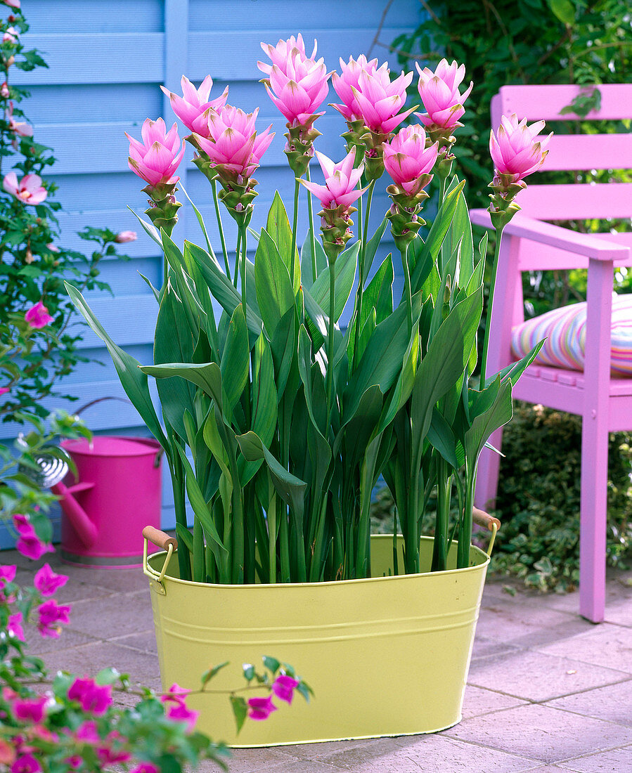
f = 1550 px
More than 0.27 m wide: is that true of the pink metal bucket? True or false? False.
In terms of distance to the camera, which is greater: the bench armrest or the yellow planter? Reply in plain English. The bench armrest, by depth.
